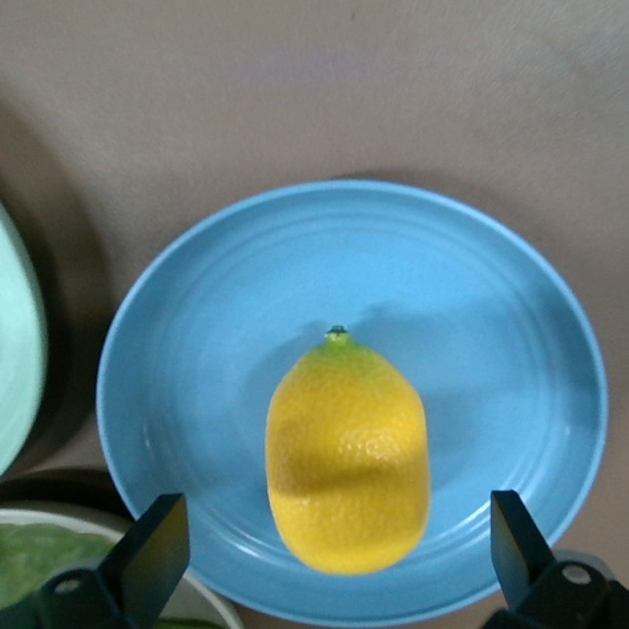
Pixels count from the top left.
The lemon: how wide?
5.6 centimetres.
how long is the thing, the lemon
8.8 centimetres.
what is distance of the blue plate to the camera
20.3 centimetres.
